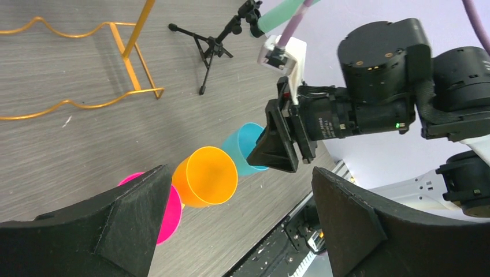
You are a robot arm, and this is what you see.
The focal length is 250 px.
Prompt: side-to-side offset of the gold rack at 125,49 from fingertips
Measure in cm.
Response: left by 21.4

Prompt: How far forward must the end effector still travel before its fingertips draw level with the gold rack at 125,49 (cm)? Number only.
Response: 33.4

